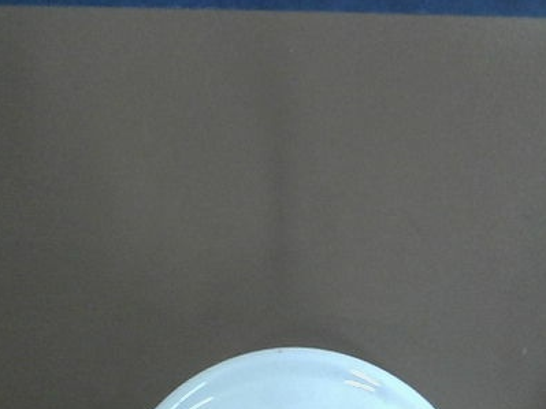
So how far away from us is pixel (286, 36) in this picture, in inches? 7.9 inches
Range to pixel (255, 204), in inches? 7.6 inches
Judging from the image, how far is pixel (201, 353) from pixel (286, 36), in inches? 4.0 inches
